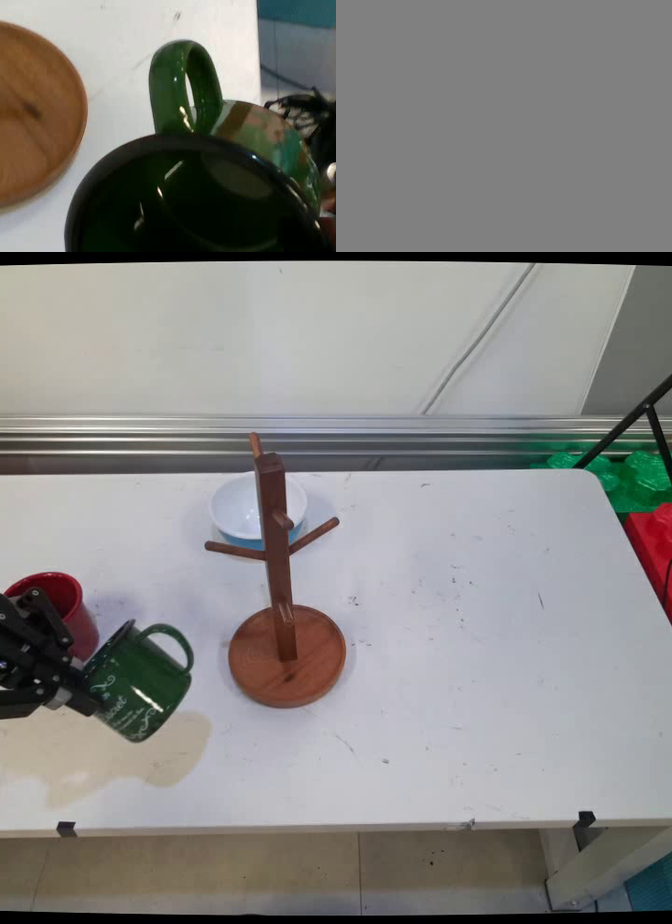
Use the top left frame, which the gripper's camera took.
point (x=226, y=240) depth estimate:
0.23 m.
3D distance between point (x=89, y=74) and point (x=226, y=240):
0.25 m.
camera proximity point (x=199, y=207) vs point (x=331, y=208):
Point (x=199, y=207).
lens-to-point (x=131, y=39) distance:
0.47 m.
